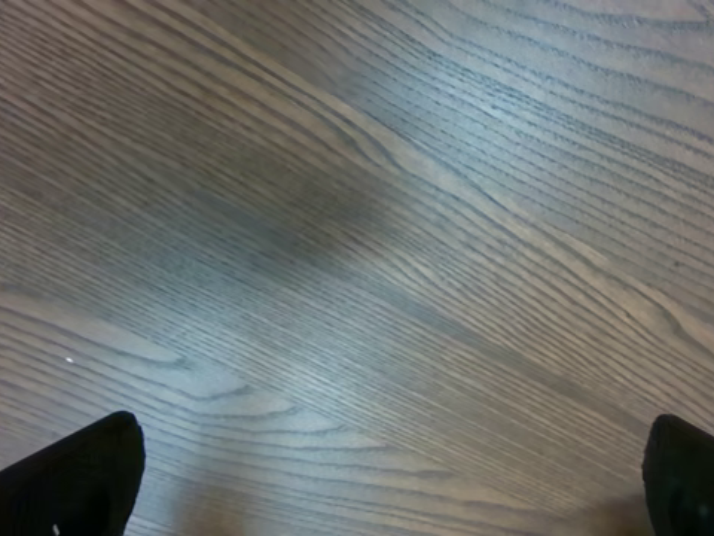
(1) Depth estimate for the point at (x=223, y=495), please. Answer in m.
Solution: Around 0.309 metres.
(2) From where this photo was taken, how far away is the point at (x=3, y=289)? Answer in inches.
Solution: Around 10.1 inches.
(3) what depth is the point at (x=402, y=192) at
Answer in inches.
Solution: Around 9.6 inches.
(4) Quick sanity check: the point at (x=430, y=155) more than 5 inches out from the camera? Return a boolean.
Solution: True
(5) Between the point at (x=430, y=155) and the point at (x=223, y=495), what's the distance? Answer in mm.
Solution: Around 243 millimetres.
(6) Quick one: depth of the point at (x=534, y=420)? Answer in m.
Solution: Around 0.296 metres.
